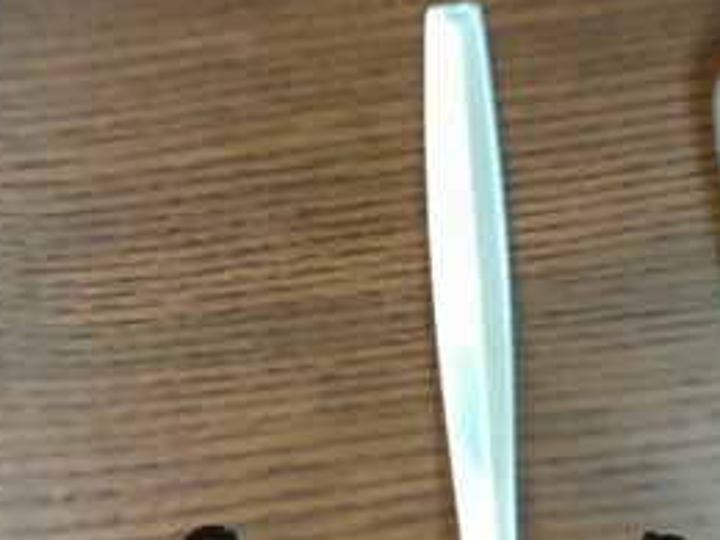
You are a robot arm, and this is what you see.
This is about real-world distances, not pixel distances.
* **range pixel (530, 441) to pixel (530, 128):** 5.0 cm
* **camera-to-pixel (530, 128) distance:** 12.7 cm
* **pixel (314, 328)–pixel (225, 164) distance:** 2.7 cm
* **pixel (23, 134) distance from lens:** 12.8 cm
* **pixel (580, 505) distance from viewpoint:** 14.5 cm
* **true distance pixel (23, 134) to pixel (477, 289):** 6.7 cm
